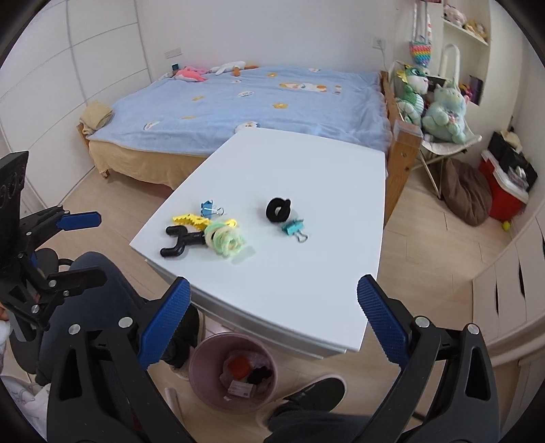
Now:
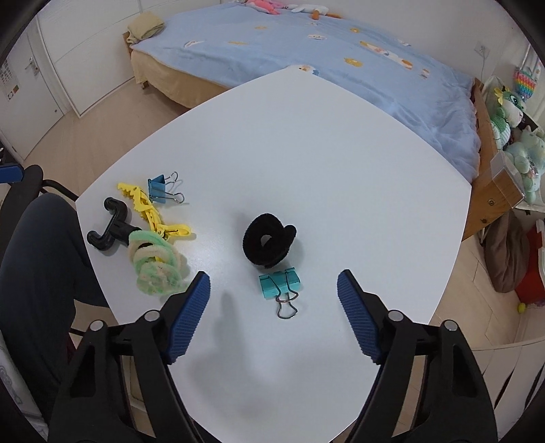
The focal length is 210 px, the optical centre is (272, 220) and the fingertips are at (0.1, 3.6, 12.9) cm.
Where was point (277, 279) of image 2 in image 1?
[290, 226]
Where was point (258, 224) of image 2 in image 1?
[271, 204]
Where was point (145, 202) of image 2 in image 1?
[200, 219]
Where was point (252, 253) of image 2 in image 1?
[274, 218]
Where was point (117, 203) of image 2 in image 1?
[178, 227]
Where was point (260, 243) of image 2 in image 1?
[275, 214]
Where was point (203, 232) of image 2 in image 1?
[242, 222]
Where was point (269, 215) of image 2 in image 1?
[275, 198]
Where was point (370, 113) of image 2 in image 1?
[305, 139]
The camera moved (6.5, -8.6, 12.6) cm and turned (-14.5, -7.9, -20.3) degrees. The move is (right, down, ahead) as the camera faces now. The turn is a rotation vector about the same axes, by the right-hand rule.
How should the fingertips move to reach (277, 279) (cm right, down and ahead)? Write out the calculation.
Same point in image 1: (290, 226)
Lens distortion: small
Corrected for the turn = (290, 226) rotated by (14.5, 7.9, 20.3) degrees = (326, 184)
Disparity in y = 184 − 279 = -95 px
Pixels from centre = 184 − 220 = -36 px
Depth = (focal length × move down − pixels from centre × move ahead) ÷ disparity = (210 × (-8.6) − (-36) × 12.6) ÷ (-95) = (-1806 − (-453.6)) ÷ (-95) = -1352.4 ÷ (-95) = 14.2 cm
Right of the camera = (x − centre x) × depth ÷ focal length = (277 − 272) × 14.2 ÷ 210 = 0.3 cm
Down from the camera = (y − centre y) × depth ÷ focal length = (279 − 220) × 14.2 ÷ 210 = 4.0 cm
From the fingertips = (right, down, depth) − fingertips = (0.3, 4.0, 14.2) − (0.1, 3.6, 12.9) = (0.2, 0.4, 1.3) cm
Between the fingers? maybe
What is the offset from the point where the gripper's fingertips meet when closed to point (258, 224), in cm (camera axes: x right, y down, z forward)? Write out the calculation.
Same point in image 1: (271, 204)
Lens distortion: small
Corrected for the turn = (271, 204) rotated by (14.5, 7.9, 20.3) degrees = (316, 155)
Disparity in y = 155 − 224 = -69 px
Pixels from centre = 155 − 220 = -65 px
Depth = (focal length × move down − pixels from centre × move ahead) ÷ disparity = (210 × (-8.6) − (-65) × 12.6) ÷ (-69) = (-1806 − (-819)) ÷ (-69) = -987 ÷ (-69) = 14.3 cm
Right of the camera = (x − centre x) × depth ÷ focal length = (258 − 272) × 14.3 ÷ 210 = -1.0 cm
Down from the camera = (y − centre y) × depth ÷ focal length = (224 − 220) × 14.3 ÷ 210 = 0.3 cm
From the fingertips = (right, down, depth) − fingertips = (-1.0, 0.3, 14.3) − (0.1, 3.6, 12.9) = (-1.1, -3.3, 1.4) cm
Between the fingers? no
